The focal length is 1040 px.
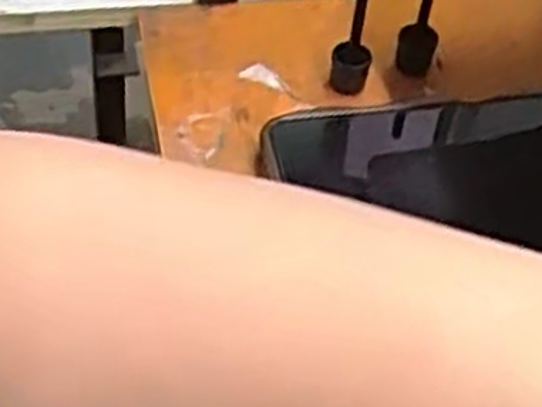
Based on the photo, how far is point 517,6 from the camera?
1.425 ft

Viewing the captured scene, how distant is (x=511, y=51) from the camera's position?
0.419 meters

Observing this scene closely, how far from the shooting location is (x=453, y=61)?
41.2cm

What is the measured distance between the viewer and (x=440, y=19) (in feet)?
1.356

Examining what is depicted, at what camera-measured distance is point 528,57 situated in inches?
16.48

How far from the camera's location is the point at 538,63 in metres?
0.417

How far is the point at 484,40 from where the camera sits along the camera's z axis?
16.54 inches

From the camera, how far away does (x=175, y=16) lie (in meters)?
0.425

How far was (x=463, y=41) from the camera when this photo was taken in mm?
416

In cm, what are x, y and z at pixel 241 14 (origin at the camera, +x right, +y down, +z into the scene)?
(-1.2, -7.7, 42.0)
